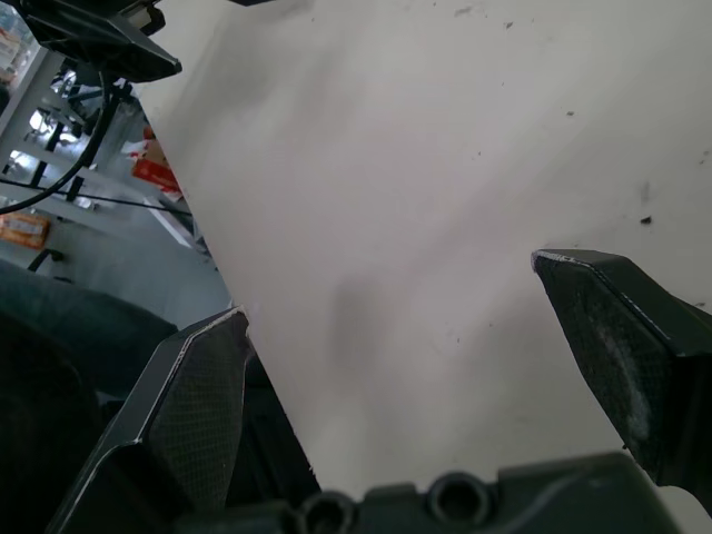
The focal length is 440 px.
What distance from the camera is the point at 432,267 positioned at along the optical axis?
5.39 inches

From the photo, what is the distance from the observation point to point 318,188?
17.8cm

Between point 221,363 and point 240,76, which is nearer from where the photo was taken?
point 221,363

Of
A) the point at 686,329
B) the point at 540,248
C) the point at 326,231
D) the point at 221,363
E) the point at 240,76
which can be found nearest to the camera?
the point at 686,329

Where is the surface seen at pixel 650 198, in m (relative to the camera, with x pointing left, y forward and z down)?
(-0.076, 0.111, -0.017)

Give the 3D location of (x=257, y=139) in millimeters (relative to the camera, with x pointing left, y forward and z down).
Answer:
(49, 215, -62)

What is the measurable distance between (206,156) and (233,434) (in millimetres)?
184

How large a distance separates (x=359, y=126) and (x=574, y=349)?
125mm

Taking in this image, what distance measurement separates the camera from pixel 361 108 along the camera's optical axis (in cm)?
18.3

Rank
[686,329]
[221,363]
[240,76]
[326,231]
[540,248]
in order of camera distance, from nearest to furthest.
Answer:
[686,329] → [221,363] → [540,248] → [326,231] → [240,76]

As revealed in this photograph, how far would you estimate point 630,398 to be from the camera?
0.230ft

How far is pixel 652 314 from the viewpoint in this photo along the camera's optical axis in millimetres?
66

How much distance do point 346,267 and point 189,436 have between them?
3.65 inches

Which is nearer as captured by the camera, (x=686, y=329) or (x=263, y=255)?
(x=686, y=329)

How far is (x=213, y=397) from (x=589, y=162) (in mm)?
115

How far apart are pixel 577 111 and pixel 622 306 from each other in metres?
0.084

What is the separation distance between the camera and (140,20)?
0.805 ft

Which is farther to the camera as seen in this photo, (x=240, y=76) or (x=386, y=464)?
(x=240, y=76)

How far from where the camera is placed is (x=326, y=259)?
16.1cm

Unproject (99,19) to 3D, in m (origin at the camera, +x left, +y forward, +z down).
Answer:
(0.120, 0.199, -0.114)

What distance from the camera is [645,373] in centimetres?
6.6

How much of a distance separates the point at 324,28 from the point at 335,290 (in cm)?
15.0

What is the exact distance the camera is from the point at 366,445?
0.126 meters
